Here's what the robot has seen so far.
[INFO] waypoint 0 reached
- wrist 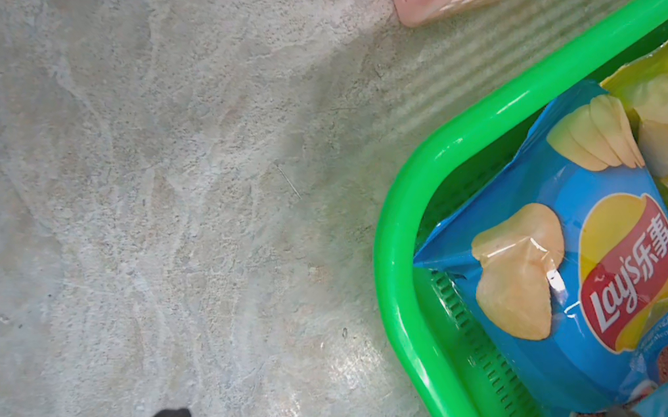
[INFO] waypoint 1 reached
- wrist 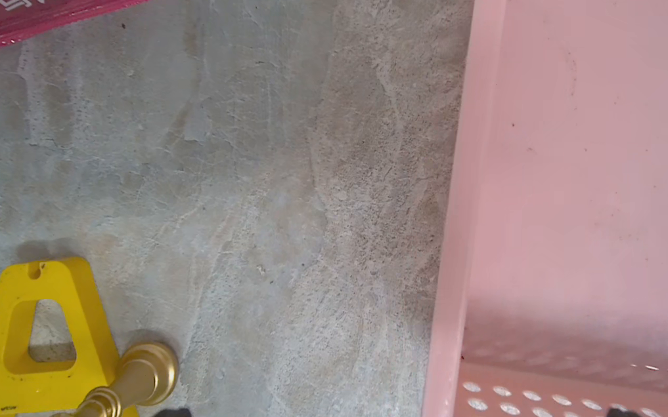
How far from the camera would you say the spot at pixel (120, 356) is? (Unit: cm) The range from the camera to the spot at pixel (120, 356) is 26.2cm.
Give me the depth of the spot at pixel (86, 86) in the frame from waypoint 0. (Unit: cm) The camera is separated from the spot at pixel (86, 86) in the frame from waypoint 0 by 25.0cm.
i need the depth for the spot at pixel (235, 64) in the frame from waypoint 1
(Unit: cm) Looking through the camera, the spot at pixel (235, 64) in the frame from waypoint 1 is about 24.4cm away.
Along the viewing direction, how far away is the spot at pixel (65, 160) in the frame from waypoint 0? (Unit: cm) From where the picture was taken, the spot at pixel (65, 160) in the frame from waypoint 0 is about 25.2cm away.
